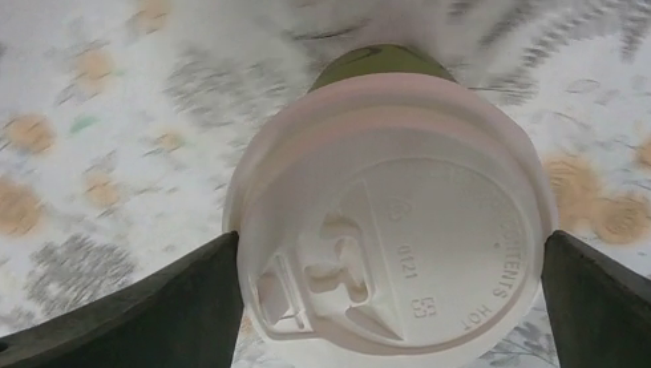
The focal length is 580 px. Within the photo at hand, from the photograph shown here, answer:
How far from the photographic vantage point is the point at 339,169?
0.132 m

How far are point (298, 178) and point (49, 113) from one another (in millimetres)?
166

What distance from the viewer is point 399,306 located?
0.149 meters

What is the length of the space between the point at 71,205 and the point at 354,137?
0.628 feet

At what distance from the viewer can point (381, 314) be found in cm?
15.0

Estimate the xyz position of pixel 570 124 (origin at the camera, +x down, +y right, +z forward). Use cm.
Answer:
(-2.8, 11.3, 25.3)

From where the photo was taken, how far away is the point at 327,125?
0.132m

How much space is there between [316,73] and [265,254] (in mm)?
122

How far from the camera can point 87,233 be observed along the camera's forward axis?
0.282m

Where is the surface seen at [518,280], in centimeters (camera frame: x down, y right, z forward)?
(2.5, 5.0, 14.5)

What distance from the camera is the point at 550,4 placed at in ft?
0.754

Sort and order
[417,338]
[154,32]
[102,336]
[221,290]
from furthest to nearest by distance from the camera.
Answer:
[154,32], [417,338], [221,290], [102,336]

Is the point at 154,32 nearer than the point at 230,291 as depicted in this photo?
No

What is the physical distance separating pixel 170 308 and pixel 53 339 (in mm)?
21

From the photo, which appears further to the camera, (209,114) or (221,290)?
(209,114)

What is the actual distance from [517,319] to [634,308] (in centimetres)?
6.5

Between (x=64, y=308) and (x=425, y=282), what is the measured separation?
223 mm

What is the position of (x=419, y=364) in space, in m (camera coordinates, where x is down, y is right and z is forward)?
(0.050, 0.026, 0.159)

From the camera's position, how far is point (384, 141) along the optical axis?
128 millimetres

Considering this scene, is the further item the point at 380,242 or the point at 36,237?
the point at 36,237

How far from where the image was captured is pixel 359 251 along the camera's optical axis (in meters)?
0.141

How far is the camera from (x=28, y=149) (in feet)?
0.864

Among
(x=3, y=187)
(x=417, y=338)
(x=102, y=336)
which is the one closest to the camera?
(x=102, y=336)
